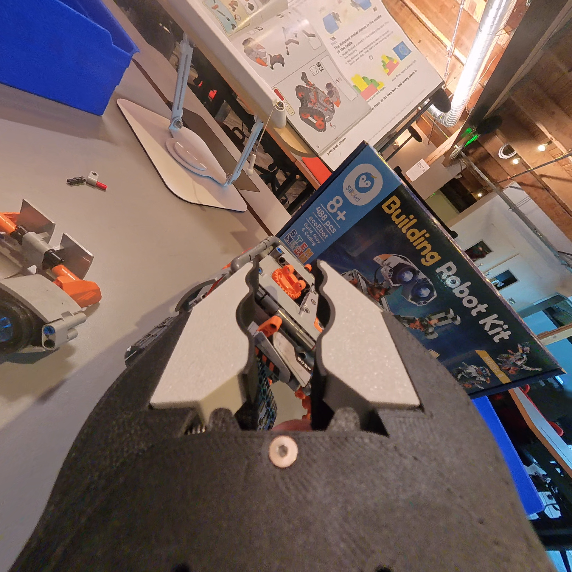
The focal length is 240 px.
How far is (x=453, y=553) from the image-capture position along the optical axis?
3.8cm

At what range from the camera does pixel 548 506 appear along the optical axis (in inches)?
81.71

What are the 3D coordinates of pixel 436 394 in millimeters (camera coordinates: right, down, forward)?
(40, 29, 65)

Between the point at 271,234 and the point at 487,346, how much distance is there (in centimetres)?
38.2

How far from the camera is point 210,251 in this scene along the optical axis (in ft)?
1.08

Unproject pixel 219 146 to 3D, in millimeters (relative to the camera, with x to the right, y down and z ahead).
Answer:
(-159, -333, 573)

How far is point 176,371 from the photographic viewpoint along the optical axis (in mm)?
70

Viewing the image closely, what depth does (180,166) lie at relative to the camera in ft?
1.31

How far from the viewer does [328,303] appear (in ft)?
0.33

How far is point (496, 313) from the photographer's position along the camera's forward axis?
0.26 meters

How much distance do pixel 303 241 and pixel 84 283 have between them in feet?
0.81

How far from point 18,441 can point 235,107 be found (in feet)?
7.86

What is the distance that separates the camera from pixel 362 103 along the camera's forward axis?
0.36 m

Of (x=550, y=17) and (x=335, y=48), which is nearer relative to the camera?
(x=335, y=48)

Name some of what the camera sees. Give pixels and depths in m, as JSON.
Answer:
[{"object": "grey table", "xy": [139, 248], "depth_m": 0.256}, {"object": "kit box", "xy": [417, 278], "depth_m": 0.284}, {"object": "grey-and-orange brick model", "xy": [287, 309], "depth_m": 0.167}]

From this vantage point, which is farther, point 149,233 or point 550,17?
point 550,17

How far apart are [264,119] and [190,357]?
359 millimetres
